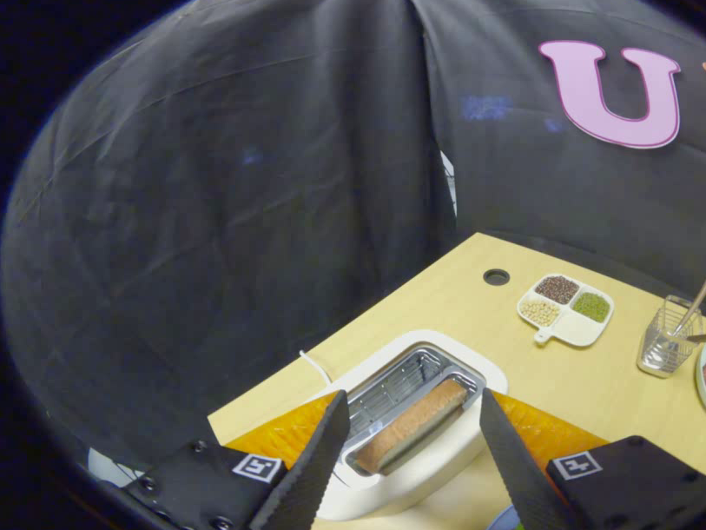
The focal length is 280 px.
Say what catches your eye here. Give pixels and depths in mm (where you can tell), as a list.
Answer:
- wire basket [666, 338]
- orange mat [286, 431]: 96 mm
- white divided dish [570, 327]: 336 mm
- wooden table [580, 388]: 256 mm
- small square black-and-white marker [256, 468]: 61 mm
- white toaster [417, 476]: 132 mm

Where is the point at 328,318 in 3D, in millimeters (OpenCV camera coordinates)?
(-71, 167, 777)

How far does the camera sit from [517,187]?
1.914 ft

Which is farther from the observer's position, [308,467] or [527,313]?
[527,313]

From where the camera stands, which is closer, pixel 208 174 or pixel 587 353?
pixel 587 353

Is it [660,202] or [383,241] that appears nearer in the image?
[660,202]

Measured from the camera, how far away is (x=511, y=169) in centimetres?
57.3

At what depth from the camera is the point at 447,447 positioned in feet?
0.477

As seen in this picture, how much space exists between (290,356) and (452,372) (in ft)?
2.138

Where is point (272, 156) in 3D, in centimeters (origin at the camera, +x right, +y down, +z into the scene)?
(-18.7, -26.6, 56.3)

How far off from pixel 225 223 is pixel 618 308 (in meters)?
0.801

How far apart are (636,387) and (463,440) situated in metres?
0.327

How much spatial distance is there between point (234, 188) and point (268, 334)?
1.379 feet

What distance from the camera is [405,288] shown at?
557 millimetres

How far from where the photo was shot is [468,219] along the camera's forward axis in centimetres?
75.9

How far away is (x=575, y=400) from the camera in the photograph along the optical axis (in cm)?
24.6

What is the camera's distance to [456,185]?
0.732m

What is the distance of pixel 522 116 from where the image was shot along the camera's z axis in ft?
1.544
